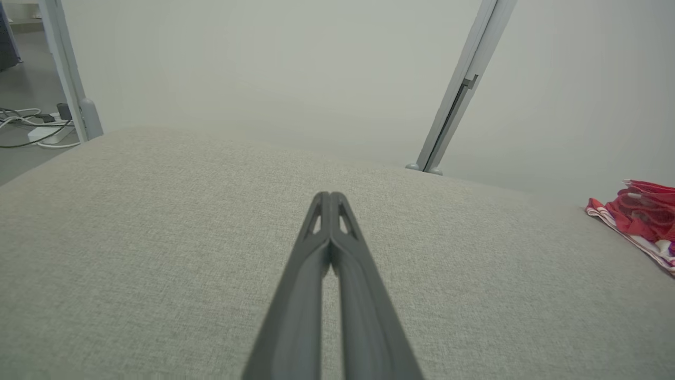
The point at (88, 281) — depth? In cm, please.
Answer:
~19.0 cm
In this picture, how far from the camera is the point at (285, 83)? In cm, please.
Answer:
~65.5 cm
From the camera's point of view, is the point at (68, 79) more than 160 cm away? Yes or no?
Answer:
No
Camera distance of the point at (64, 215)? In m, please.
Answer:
~0.236 m
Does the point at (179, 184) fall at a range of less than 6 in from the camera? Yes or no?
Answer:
No
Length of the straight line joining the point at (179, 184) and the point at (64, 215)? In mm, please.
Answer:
~104 mm
